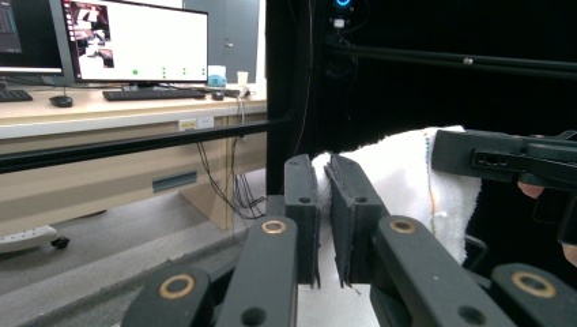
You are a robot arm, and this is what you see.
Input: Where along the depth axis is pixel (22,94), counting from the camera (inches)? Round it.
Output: 45 inches.
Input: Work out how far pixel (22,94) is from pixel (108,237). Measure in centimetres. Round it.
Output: 79 centimetres.
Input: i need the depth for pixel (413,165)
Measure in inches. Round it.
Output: 7 inches.
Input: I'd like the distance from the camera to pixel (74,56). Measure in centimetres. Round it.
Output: 127 centimetres.
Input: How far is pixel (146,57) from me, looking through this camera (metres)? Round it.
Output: 1.43 metres.
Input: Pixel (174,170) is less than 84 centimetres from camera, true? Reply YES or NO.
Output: NO.
